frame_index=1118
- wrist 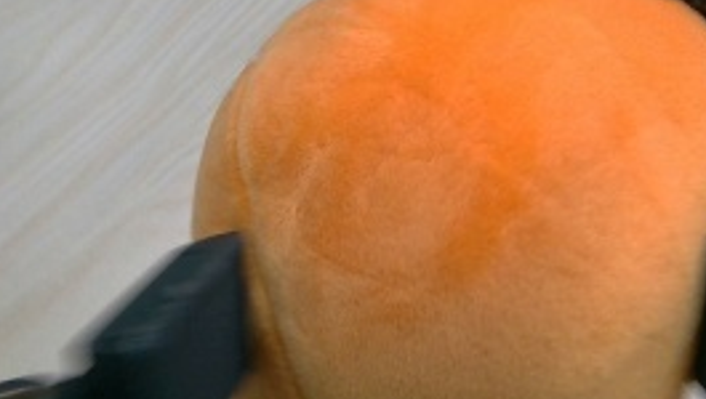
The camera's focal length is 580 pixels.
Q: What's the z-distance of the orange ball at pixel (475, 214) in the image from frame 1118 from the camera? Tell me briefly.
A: Approximately 0.07 metres.
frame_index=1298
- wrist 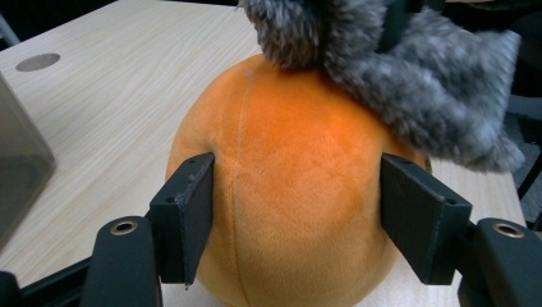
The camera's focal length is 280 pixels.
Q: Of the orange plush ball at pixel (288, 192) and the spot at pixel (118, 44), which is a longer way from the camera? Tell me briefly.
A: Farther: the spot at pixel (118, 44)
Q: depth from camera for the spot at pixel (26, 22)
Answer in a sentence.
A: I'd say 1.85 metres.
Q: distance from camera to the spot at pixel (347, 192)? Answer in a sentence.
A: It's 0.08 metres away.
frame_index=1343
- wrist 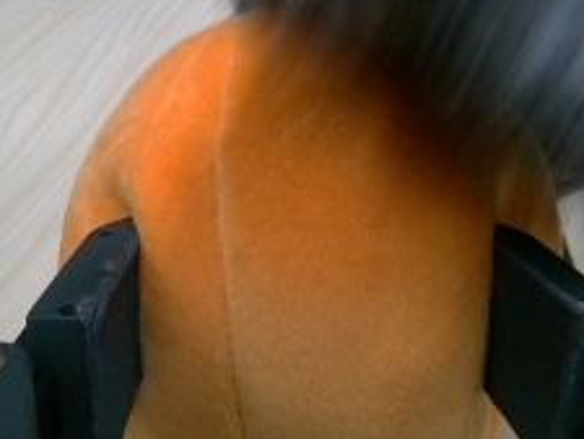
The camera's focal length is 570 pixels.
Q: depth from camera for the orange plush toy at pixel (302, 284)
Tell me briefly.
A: 0.08 metres, roughly.
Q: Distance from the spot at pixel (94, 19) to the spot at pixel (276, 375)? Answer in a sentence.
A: I'd say 0.39 metres.
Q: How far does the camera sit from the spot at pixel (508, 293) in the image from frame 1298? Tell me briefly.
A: 0.05 metres, roughly.
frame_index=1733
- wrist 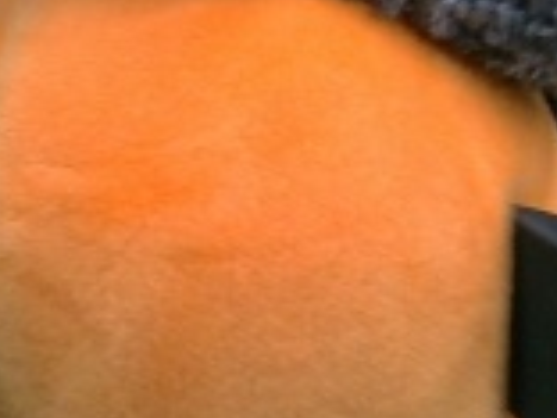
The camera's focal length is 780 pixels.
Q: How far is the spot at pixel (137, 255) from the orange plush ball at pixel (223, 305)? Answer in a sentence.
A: It comes to 0.01 metres.
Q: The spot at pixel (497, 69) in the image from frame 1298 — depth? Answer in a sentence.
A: Its depth is about 0.09 metres.
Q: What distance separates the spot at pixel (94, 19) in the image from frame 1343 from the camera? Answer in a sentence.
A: That's 0.40 metres.
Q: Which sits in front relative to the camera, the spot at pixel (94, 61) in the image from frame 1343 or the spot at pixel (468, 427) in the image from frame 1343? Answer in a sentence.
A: The spot at pixel (468, 427) in the image from frame 1343 is closer.
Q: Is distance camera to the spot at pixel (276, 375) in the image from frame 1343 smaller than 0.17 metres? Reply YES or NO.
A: YES.
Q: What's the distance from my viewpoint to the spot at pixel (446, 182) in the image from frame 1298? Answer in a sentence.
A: The depth is 0.20 metres.
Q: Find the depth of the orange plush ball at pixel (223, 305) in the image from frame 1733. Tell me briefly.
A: Approximately 0.08 metres.
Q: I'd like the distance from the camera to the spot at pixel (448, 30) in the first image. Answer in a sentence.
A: Its depth is about 0.08 metres.
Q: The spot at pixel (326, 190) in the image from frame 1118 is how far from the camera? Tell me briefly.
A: 0.08 metres, roughly.
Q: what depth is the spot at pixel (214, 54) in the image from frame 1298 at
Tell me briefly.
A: 0.35 metres from the camera.
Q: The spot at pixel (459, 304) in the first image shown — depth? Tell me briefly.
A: Looks like 0.07 metres.
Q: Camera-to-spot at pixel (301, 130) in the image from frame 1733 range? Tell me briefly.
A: Roughly 0.08 metres.
